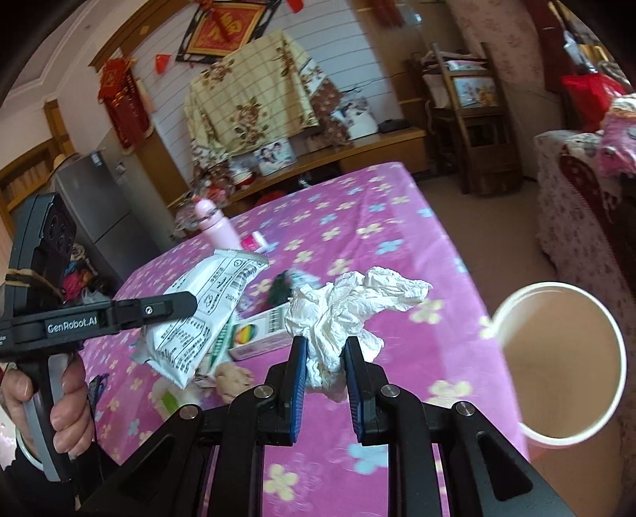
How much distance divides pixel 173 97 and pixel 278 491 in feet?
7.305

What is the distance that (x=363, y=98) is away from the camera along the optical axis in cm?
127.7

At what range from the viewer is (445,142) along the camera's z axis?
4.220ft

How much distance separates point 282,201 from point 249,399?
78.3cm

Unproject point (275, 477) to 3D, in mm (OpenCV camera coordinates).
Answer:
(-43, 186, 177)

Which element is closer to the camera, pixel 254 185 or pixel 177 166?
pixel 254 185

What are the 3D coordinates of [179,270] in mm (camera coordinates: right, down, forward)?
(-471, -42, 719)

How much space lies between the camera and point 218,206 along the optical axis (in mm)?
1476

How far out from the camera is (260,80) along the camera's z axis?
1128 millimetres

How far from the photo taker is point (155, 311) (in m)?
0.134

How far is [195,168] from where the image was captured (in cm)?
143.0

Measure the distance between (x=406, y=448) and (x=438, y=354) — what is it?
0.636 feet

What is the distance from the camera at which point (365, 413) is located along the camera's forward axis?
70 millimetres

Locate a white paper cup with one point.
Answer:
(564, 366)

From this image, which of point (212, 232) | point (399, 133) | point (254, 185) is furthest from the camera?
point (254, 185)

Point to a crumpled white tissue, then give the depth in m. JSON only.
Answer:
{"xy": [349, 306], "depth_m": 0.118}

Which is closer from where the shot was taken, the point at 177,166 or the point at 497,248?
the point at 497,248

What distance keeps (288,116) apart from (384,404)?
168.6 cm

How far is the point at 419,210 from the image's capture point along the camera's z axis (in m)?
0.421
